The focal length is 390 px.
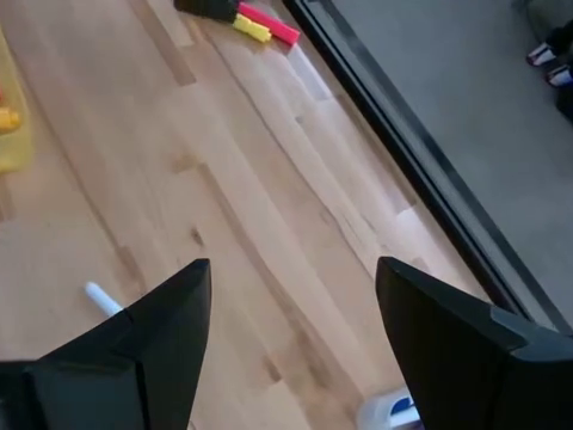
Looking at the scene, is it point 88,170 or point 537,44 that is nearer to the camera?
point 88,170

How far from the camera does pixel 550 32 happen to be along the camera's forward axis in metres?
2.462

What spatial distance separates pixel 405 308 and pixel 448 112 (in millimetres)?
2064

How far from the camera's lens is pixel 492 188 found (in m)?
1.838

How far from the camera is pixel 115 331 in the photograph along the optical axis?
65 millimetres

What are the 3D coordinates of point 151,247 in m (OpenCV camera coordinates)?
(-0.126, 0.030, 0.354)

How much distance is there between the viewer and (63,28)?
40.5cm

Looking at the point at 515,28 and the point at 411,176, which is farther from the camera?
the point at 515,28

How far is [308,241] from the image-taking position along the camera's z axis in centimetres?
41.7

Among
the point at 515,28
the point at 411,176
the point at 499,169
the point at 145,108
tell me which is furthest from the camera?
the point at 515,28

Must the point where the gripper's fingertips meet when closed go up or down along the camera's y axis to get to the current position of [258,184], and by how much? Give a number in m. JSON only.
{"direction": "up", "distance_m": 0.051}

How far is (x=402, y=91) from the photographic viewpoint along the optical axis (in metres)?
1.878

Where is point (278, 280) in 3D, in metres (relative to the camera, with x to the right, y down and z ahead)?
(-0.008, 0.065, 0.388)

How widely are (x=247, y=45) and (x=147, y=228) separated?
0.902ft

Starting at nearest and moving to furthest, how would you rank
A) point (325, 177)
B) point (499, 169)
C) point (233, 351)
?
point (233, 351) → point (325, 177) → point (499, 169)

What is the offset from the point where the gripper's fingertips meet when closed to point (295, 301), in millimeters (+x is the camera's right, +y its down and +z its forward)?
(4, 67, 276)

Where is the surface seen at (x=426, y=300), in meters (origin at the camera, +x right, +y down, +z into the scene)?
(0.029, 0.018, 0.082)

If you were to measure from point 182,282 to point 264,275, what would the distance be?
30.0cm

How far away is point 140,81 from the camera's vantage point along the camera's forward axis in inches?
16.31

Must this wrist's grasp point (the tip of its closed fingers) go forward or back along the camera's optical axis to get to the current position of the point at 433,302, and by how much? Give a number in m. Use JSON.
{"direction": "back", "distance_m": 0.030}

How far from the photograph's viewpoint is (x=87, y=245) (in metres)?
0.334

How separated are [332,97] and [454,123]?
162.4 cm

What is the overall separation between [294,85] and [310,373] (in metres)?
0.338

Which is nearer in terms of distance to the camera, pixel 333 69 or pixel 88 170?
pixel 88 170

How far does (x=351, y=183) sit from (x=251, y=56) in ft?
0.664

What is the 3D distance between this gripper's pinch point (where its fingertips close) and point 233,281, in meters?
0.271

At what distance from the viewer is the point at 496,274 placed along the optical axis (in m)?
0.475
